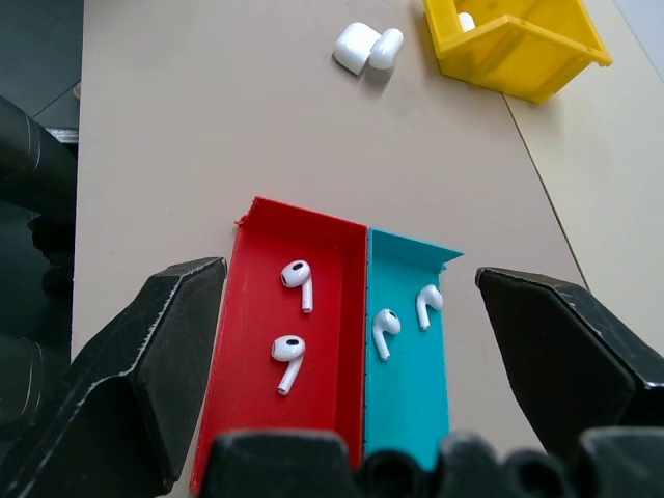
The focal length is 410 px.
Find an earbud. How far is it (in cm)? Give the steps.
Pixel: (288, 348)
Edges: (287, 335), (287, 393)
Size in the image = 393 - 335 = 58 px
True size ~ 3.0 cm
Depth = focal length * true size / size in the image = 410 * 3.0 / 58 = 21.2 cm
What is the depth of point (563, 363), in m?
0.071
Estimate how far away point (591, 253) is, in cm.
38.1
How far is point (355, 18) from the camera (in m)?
0.404
